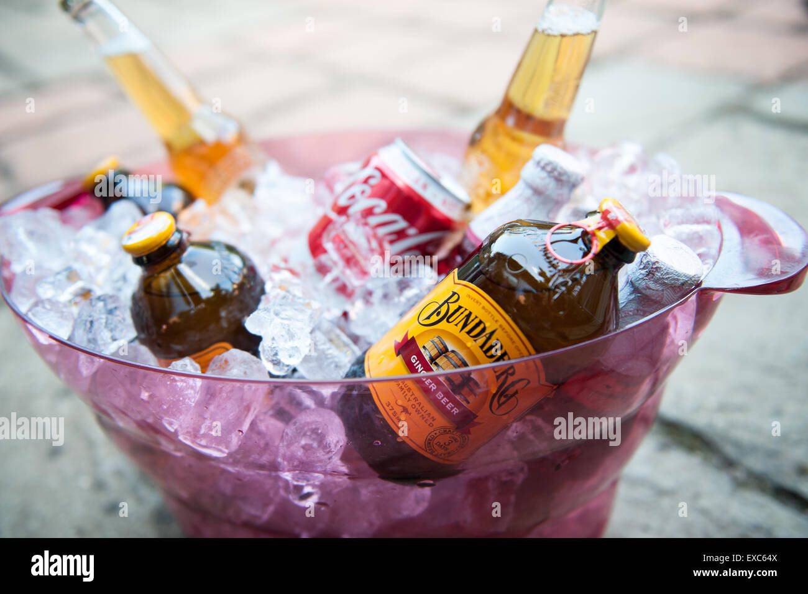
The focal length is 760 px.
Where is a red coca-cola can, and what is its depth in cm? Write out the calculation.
Location: (386, 218)
Edges: (315, 262), (446, 177)
Apparent span = √((446 − 315)² + (262 − 177)²) = 156 px
True span ≈ 9.3 cm
Distance = focal length × true span / apparent span = 760 × 9.3 / 156 = 45.3 cm
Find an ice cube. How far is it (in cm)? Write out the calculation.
Location: (225, 404)
Edges: (201, 451), (251, 355)
Apparent span = √((251 − 201)² + (451 − 355)²) = 108 px
True span ≈ 5.3 cm
Distance = focal length × true span / apparent span = 760 × 5.3 / 108 = 37.3 cm
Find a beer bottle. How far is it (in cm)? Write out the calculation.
Location: (485, 329)
Edges: (362, 455), (626, 213)
Apparent span = √((626 − 362)² + (455 − 213)²) = 358 px
True span ≈ 16.8 cm
Distance = focal length × true span / apparent span = 760 × 16.8 / 358 = 35.7 cm
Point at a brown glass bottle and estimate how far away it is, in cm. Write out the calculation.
Location: (525, 302)
Edges: (358, 450), (615, 237)
Apparent span = √((615 − 358)² + (450 − 237)²) = 334 px
True span ≈ 15.8 cm
Distance = focal length × true span / apparent span = 760 × 15.8 / 334 = 36.0 cm
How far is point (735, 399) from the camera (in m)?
0.646
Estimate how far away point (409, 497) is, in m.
0.402
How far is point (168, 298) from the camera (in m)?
0.414
